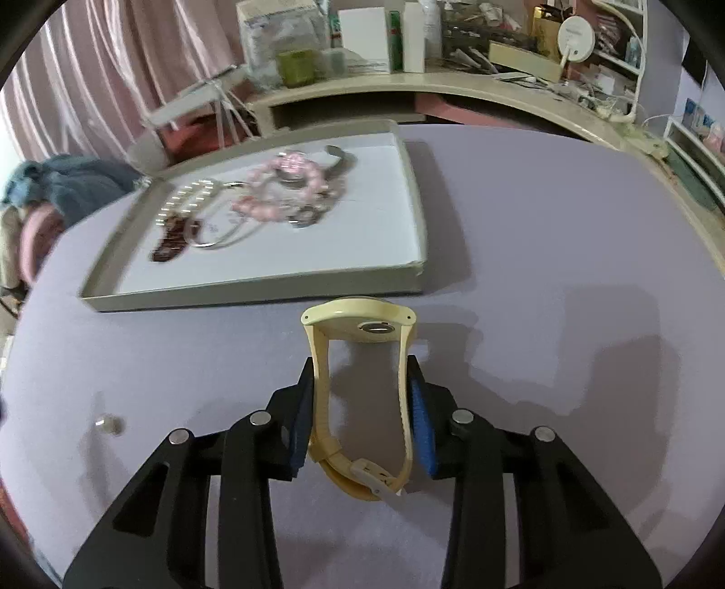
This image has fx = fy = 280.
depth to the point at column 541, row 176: 21.1 cm
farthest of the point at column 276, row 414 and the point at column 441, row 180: the point at column 441, row 180
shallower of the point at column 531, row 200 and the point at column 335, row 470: the point at column 335, row 470
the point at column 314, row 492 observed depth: 10.2 cm
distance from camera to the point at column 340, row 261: 17.3 cm
